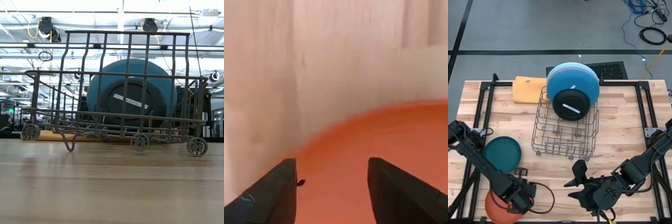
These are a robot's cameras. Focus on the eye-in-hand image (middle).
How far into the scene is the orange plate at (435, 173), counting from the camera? I'd estimate 16.4 centimetres.
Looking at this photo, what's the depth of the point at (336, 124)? The camera is 16.5 centimetres from the point at (336, 124).
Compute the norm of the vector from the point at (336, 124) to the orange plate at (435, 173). approx 6.4 centimetres
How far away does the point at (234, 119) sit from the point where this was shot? 16.0 centimetres from the camera.
